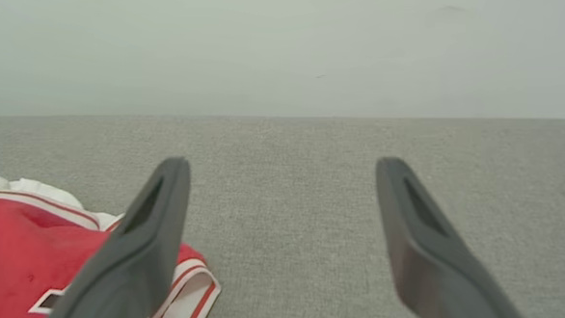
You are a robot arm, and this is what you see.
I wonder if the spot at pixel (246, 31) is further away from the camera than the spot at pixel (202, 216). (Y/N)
Y
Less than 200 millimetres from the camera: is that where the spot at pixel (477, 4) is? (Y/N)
N
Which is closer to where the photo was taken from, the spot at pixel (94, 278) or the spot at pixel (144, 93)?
The spot at pixel (94, 278)
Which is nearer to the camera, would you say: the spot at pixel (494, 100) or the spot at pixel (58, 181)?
The spot at pixel (58, 181)
